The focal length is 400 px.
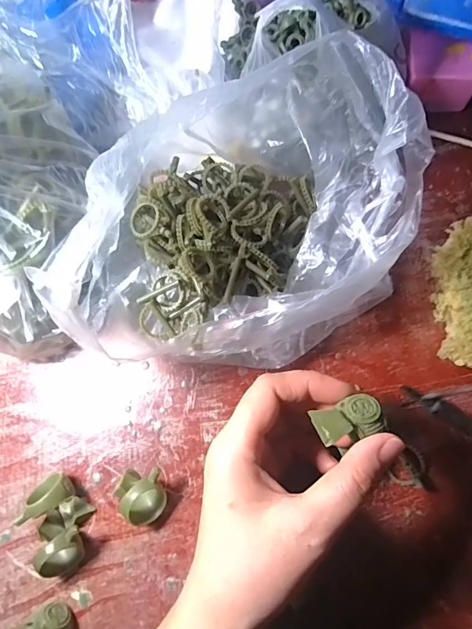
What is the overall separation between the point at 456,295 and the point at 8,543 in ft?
1.075

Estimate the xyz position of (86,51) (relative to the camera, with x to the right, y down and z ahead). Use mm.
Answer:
(-108, -190, 292)

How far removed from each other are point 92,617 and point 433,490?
0.224m

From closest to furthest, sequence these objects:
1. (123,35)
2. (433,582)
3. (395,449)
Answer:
1. (395,449)
2. (433,582)
3. (123,35)

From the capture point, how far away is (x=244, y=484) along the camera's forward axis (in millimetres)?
190

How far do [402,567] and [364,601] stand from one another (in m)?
0.030

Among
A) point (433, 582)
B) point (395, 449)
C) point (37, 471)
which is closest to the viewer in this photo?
point (395, 449)

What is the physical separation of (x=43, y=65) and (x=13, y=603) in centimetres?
35.0

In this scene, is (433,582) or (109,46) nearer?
(433,582)

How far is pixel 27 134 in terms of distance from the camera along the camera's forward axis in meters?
0.255

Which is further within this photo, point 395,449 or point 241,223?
point 241,223

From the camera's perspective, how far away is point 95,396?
0.283 meters

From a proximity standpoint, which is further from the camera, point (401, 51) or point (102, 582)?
point (401, 51)

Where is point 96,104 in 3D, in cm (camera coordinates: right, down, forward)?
(-10.5, -15.8, 30.5)

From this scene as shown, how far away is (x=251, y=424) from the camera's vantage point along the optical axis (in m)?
0.201

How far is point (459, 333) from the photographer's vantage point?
0.253 metres

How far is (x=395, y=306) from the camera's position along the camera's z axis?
29.0 cm

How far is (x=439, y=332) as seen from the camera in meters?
0.282

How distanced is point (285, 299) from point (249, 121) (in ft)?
0.436

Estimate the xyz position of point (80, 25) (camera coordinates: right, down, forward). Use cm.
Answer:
(-11.1, -20.5, 28.8)

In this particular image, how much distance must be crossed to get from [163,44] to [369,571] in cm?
43.4

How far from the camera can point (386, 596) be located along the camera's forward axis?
9.36 inches

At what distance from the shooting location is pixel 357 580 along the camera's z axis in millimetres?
240
